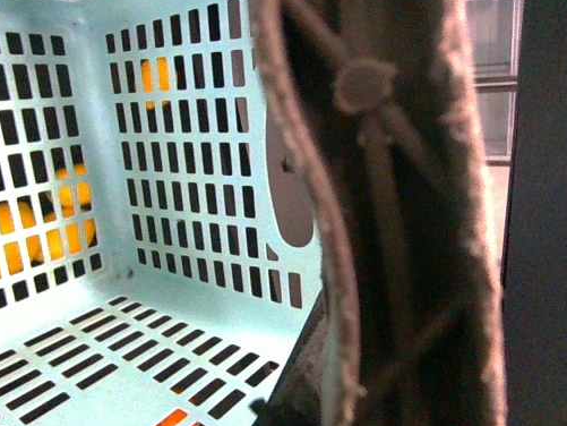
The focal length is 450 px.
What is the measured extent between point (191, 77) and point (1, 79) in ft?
0.37

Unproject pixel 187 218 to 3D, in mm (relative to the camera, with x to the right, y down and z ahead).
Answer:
(-66, 4, 317)

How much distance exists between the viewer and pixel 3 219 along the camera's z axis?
0.951ft

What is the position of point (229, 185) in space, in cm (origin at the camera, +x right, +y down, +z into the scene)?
(-3.5, -1.8, 29.2)

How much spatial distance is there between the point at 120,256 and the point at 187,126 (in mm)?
124

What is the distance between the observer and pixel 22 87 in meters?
0.29

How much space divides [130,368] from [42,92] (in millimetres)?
184

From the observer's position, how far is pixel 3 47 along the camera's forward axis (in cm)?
27.6

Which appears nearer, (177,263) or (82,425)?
(82,425)

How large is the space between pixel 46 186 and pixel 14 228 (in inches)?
1.32

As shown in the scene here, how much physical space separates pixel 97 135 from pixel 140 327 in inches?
5.46

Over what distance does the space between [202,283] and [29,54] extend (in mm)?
184

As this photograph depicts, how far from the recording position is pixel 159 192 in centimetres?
32.4

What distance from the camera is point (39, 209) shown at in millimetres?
305

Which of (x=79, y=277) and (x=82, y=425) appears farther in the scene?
(x=79, y=277)

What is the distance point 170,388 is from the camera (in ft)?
0.83

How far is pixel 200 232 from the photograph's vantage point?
313 millimetres

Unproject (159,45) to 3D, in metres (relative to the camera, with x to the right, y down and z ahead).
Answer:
(-0.079, -0.106, 0.289)

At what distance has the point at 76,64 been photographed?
1.015 ft

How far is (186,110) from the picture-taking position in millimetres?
293
